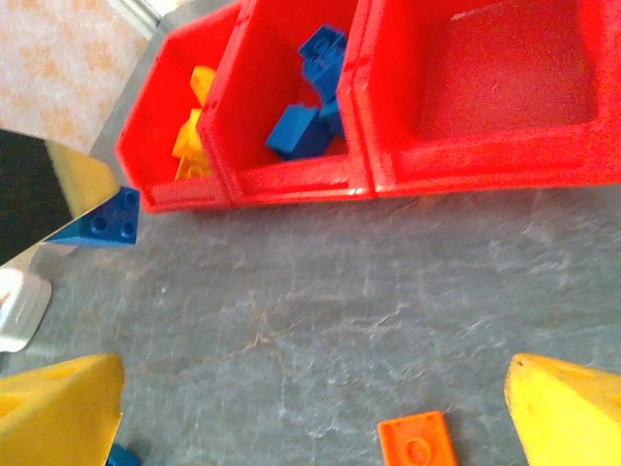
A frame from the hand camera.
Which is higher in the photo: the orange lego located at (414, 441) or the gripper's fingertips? The gripper's fingertips.
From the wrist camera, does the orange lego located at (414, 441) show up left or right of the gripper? right
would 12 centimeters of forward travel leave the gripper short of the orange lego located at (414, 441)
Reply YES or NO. NO.
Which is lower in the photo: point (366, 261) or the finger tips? The finger tips.
